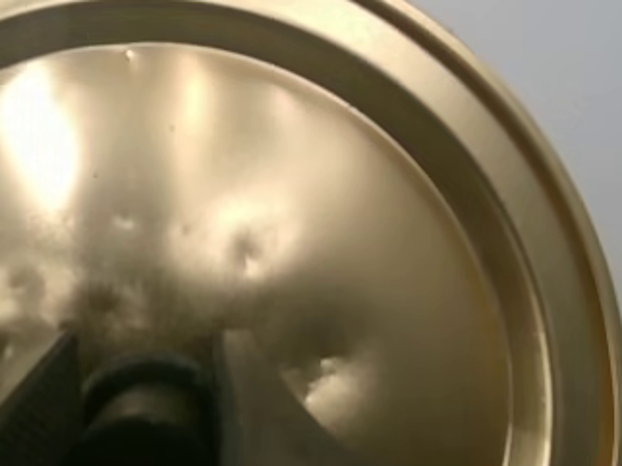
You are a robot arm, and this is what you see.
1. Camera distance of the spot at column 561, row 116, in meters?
Depth: 0.359 m.
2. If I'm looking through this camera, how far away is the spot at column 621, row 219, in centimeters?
I'd say 37.8 cm.
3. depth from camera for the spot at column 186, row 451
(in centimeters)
Somewhere near 11.3 cm.
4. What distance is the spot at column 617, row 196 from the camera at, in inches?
Approximately 14.7 in.
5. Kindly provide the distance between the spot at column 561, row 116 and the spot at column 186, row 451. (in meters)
Somewhere around 0.293 m.
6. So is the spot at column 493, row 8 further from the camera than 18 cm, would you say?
Yes.
